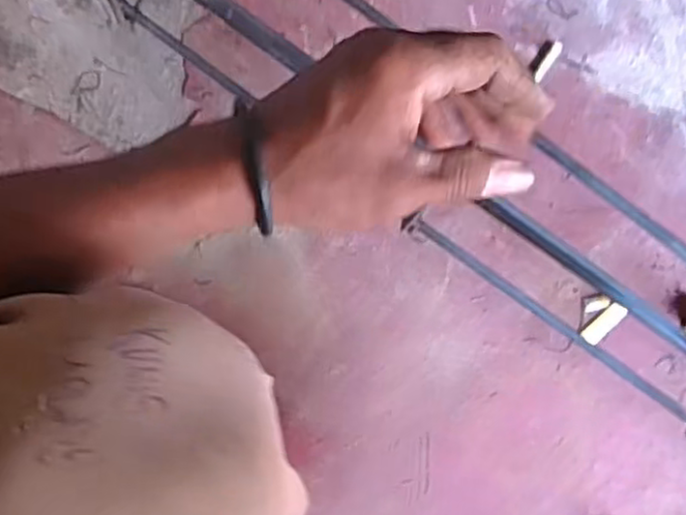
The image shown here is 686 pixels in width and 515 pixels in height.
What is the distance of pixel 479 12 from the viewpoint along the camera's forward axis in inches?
24.15

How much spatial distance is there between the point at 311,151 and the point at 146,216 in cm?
6.9

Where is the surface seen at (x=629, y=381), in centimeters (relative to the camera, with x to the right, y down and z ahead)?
(25.3, 11.2, 62.0)

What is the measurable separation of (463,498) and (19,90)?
1.737 feet

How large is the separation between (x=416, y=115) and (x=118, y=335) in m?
0.147

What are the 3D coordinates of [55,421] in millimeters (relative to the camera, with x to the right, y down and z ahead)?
(-78, 45, 185)

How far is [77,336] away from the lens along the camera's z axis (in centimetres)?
20.5

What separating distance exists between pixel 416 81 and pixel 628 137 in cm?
40.0

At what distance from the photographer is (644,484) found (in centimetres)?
62.7

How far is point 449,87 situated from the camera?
291 millimetres

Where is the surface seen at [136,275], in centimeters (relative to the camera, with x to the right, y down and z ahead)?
(-17.9, 1.8, 61.0)

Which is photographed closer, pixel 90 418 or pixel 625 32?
pixel 90 418

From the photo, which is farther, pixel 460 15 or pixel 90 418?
pixel 460 15

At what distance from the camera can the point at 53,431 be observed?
0.600ft

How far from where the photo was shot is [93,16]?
1.979 feet

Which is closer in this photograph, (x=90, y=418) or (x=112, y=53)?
(x=90, y=418)

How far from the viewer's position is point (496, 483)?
638 millimetres

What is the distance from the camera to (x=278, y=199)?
0.932 feet

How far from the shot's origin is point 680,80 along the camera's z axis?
616 mm

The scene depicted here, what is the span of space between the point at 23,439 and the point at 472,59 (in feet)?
0.703

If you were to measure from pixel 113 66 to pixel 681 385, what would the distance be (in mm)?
552
